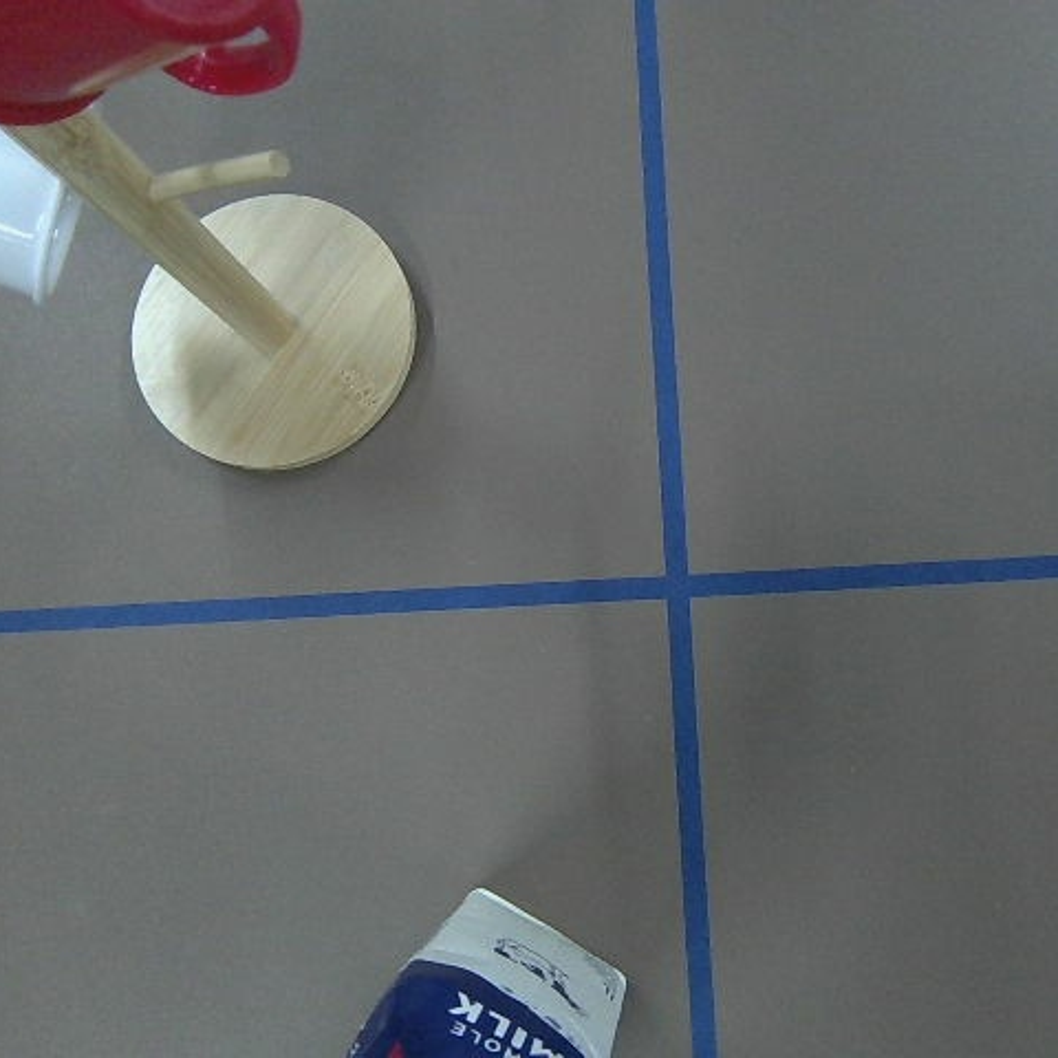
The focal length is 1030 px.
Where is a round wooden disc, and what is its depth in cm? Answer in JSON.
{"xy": [252, 408], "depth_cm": 45.1}
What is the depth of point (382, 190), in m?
0.477
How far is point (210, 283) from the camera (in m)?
0.383
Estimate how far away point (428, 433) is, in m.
0.460
